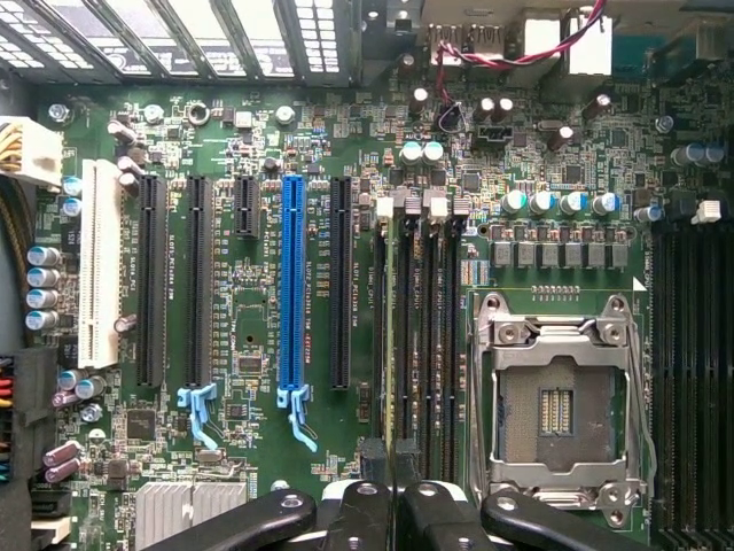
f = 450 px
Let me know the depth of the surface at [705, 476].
19.9cm

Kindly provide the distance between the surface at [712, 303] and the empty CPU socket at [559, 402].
8.3cm

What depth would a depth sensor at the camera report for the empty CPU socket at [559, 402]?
19.9cm

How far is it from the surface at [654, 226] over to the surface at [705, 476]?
11.4cm

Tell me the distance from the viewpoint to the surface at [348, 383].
19.4cm

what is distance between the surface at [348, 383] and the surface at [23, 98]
19.0cm

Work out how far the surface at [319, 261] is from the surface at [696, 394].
18.0cm

